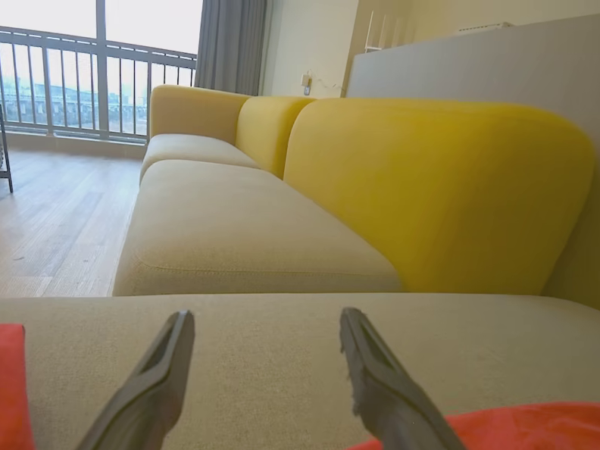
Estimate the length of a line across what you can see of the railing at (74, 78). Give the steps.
True size: about 74.2 cm
Edge pixels: (67, 134), (80, 37)
Size in the image = sqrt((80 - 67)^2 + (134 - 37)^2) = 98 px
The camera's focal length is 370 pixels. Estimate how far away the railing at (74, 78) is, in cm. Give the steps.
Depth = focal length * true size / size in the image = 370 * 74.2 / 98 = 280.1 cm
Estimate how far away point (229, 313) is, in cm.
43.0
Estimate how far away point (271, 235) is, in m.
0.77
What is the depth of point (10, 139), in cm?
289.4
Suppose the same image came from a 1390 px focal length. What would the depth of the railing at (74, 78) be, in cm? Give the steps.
Depth = focal length * true size / size in the image = 1390 * 74.2 / 98 = 1052.4 cm
